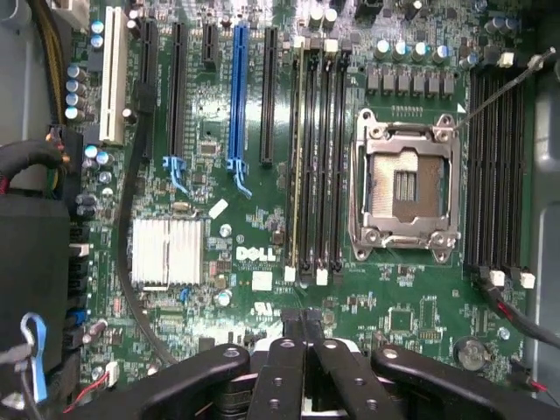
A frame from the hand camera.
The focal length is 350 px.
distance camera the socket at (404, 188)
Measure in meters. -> 0.235 meters
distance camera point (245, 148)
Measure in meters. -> 0.234 meters
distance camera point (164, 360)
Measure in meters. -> 0.222 meters
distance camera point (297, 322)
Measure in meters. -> 0.138 meters
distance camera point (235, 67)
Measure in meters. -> 0.227 meters
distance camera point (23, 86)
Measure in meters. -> 0.200 meters
